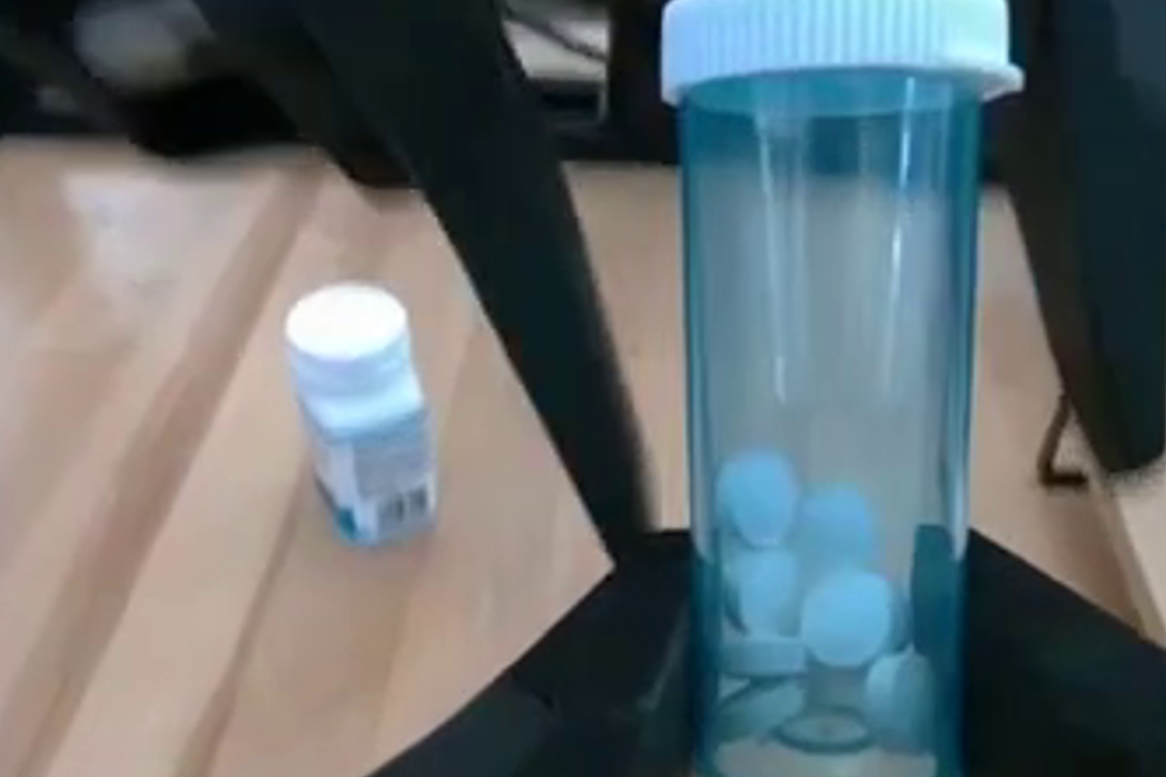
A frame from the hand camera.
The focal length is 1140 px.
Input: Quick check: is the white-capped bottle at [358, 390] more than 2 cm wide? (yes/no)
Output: yes
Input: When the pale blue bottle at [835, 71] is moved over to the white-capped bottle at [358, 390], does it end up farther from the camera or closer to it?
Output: farther
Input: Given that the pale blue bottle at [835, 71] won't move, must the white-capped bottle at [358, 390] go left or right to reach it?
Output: right
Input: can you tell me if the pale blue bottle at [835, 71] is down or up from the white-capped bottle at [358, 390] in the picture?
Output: up
